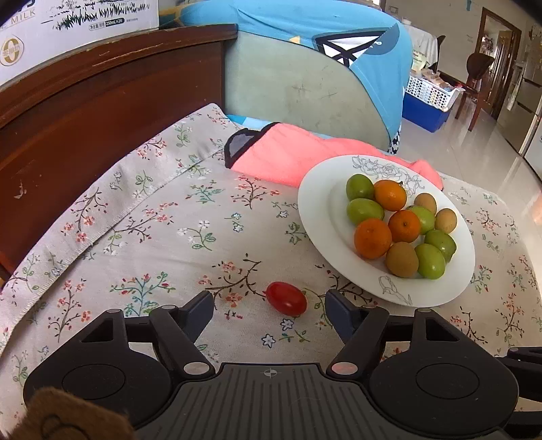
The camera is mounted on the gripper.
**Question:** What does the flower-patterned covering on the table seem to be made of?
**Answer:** It seems to be made of fabric.

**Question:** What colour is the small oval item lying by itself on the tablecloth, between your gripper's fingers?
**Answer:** Dark red

**Question:** Find the distance between the surface at <394, 338> and the camera. I need it in centimeters. A rough figure will do. Reply in plain English.
**Answer:** About 9 centimeters from the camera.

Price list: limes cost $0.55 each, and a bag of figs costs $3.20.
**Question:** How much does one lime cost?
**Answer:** $0.55

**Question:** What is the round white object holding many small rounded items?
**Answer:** It is a shallow dish or plate.

